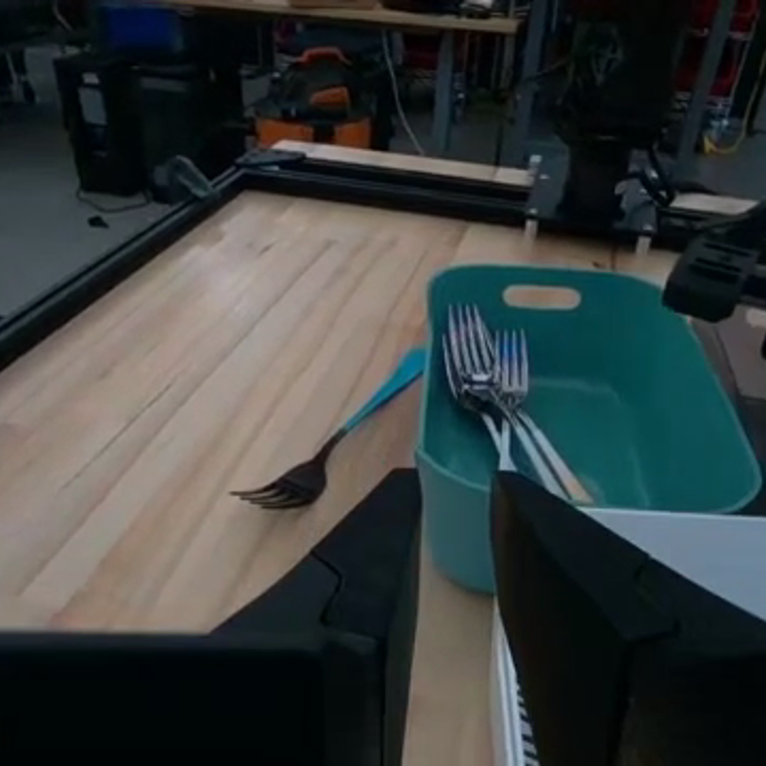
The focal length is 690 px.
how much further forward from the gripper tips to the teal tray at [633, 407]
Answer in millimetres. Close to 311mm.
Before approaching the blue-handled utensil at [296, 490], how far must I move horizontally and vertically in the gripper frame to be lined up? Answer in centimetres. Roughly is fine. Move 7cm left and 12cm down.
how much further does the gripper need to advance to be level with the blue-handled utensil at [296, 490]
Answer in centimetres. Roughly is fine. 24cm ahead.
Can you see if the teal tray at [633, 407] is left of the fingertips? No.
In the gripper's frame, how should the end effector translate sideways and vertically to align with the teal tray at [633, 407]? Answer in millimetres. Shift 135mm right and 105mm down.
